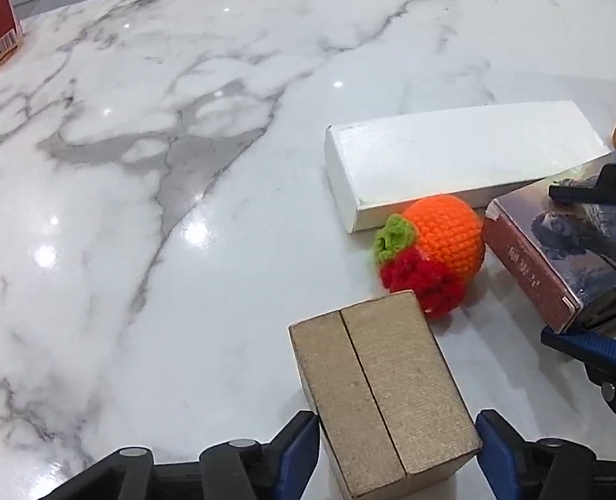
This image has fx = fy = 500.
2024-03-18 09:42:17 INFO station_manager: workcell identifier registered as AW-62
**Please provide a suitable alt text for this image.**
A robotic gripper at a brown cardboard box on a white marbled surface, with a crocheted item and other boxes nearby.

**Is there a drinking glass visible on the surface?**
No, there is no drinking glass visible on the surface.

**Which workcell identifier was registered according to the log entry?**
The registered workcell identifier was AW-62.

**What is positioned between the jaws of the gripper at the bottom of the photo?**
A plain brown cardboard box is positioned between the gripper's jaws.

**Estimate the distance between the camera and the spot at pixel (249, 316). I need it in centimeters.**
23 cm

